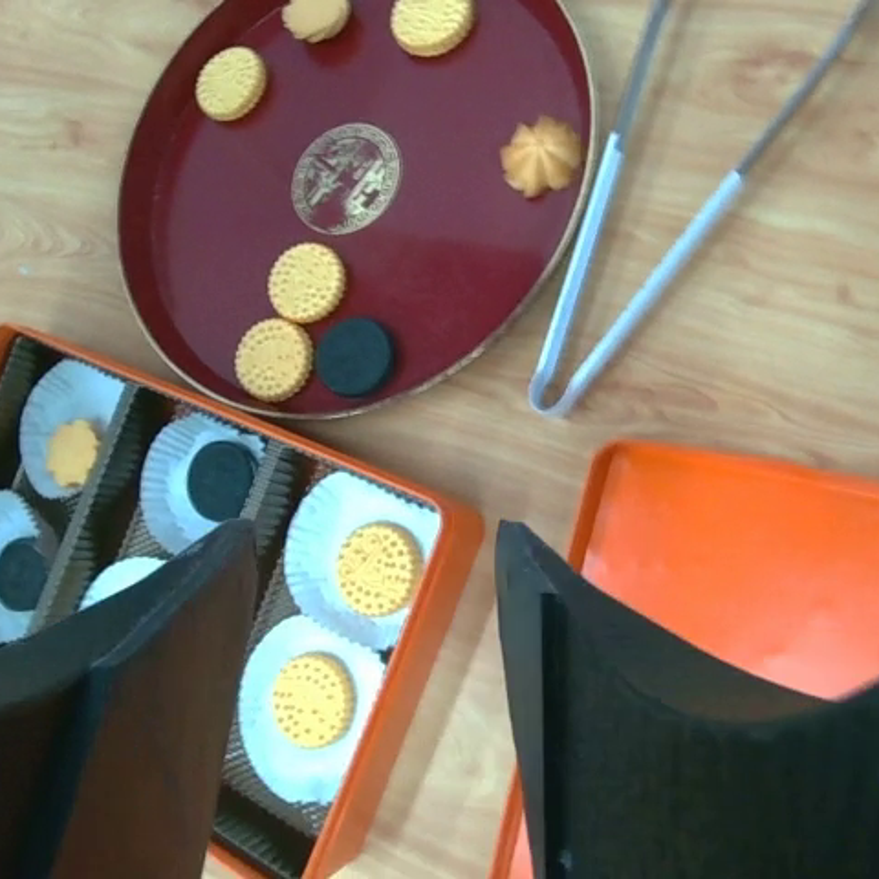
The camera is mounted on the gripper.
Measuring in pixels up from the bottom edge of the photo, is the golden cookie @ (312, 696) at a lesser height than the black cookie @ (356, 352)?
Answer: Yes
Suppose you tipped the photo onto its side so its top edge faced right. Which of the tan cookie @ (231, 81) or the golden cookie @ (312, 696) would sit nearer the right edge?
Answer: The tan cookie
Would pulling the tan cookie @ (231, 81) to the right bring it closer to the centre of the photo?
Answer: Yes
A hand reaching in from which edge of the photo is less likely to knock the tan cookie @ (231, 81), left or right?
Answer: Right
